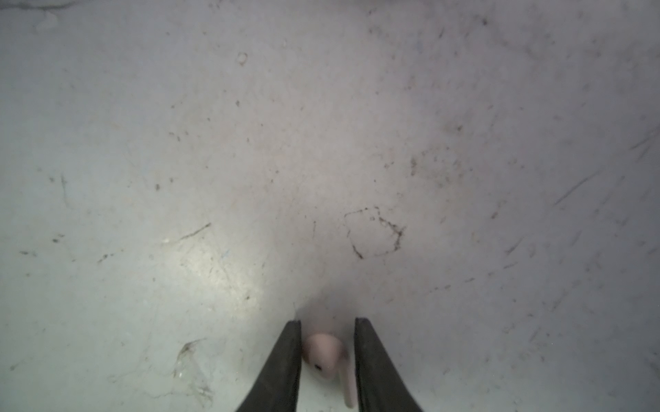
[request] gap between jaw tips and the loose earbud at [321, 351]?
[reply] 0.3 inches
